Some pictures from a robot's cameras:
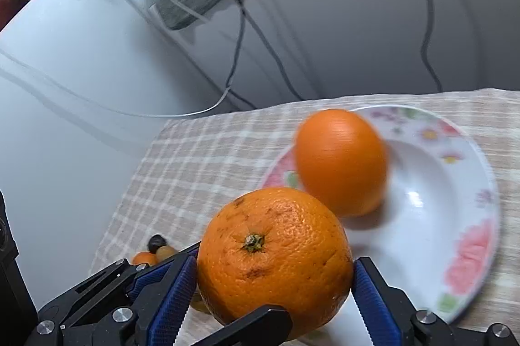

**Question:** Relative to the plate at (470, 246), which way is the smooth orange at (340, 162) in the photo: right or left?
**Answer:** left

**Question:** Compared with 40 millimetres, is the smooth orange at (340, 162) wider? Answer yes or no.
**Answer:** yes

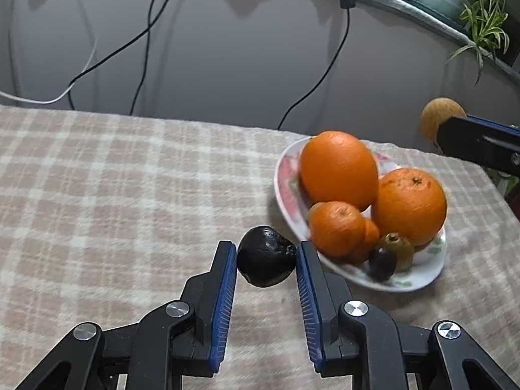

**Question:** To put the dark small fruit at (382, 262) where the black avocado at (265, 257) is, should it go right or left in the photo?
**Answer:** left

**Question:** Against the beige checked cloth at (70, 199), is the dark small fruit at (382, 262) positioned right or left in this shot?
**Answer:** right

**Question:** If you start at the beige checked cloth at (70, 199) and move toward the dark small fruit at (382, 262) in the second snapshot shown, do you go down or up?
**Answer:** down

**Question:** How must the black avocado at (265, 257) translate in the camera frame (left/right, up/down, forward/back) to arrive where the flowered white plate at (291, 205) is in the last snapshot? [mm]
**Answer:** right: 19 / up: 7 / forward: 123

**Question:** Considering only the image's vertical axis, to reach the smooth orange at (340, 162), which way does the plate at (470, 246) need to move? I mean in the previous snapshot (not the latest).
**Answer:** up

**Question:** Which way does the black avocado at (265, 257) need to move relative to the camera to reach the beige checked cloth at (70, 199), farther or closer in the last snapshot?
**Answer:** farther

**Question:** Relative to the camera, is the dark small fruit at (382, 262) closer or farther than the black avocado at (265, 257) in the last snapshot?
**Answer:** farther

